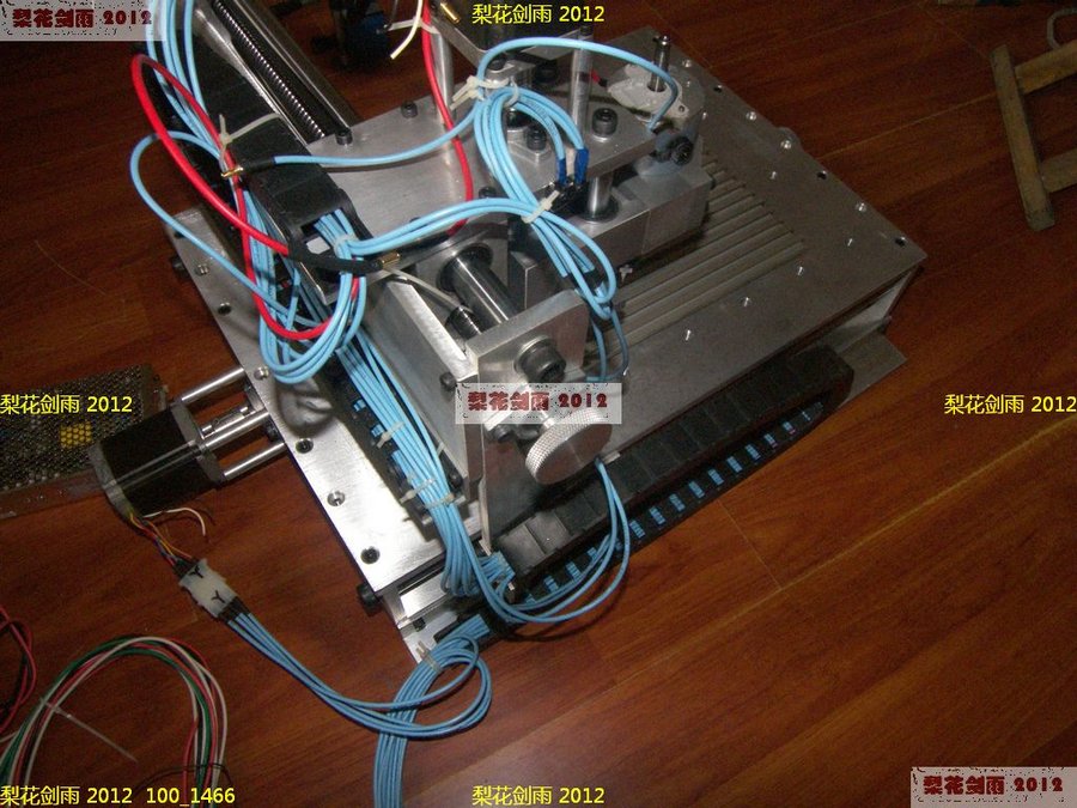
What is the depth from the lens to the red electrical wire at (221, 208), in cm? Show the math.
Opposite edges: (140, 55), (309, 341)
Real size across the view ≈ 15.1 cm
Size in pixels = √((309 - 140)² + (341 - 55)²) = 332 px
Focal length ≈ 810 px
Distance from the camera = focal length × real size / size in pixels = 810 × 15.1 / 332 = 36.8 cm
